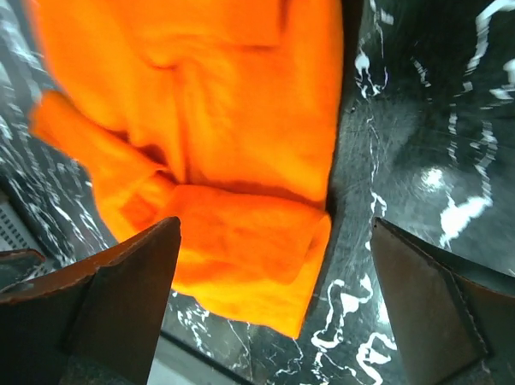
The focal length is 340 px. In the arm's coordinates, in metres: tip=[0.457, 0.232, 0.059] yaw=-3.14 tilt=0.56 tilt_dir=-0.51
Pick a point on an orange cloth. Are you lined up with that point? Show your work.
Orange cloth: pixel (200, 81)
Spot straight below the gripper: (306, 186)
Gap right in the picture ≈ -0.055 m
Gap up in the picture ≈ 0.050 m
Picture right, in the arm's axes = (cos(yaw), sin(yaw)) = (cos(-3.14), sin(-3.14)) = (-1.000, -0.002)
Picture up, in the arm's axes = (-sin(yaw), cos(yaw)) = (0.002, -1.000)
Move = gap right * picture right + gap up * picture up = -0.055 * (-1.000, -0.002) + 0.050 * (0.002, -1.000) = (0.055, -0.050) m
Goal = tip + move = (0.457, 0.232) + (0.055, -0.050) = (0.512, 0.182) m
Distance to move = sqrt(0.055^2 + (-0.050)^2) = 0.074 m
Lined up (within 0.02 m)? 0.074 >= 0.02, so no
